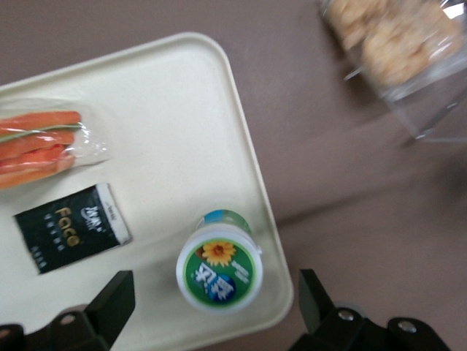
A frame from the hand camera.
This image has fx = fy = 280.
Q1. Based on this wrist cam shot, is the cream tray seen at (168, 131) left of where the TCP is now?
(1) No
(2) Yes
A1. 2

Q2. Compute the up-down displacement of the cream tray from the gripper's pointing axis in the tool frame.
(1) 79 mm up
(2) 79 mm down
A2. 1

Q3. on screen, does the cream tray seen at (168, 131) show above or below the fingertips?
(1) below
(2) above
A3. 2

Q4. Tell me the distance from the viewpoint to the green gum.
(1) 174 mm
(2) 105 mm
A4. 1

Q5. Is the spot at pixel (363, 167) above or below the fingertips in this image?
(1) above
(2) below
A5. 1

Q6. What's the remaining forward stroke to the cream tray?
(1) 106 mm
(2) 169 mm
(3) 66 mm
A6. 1

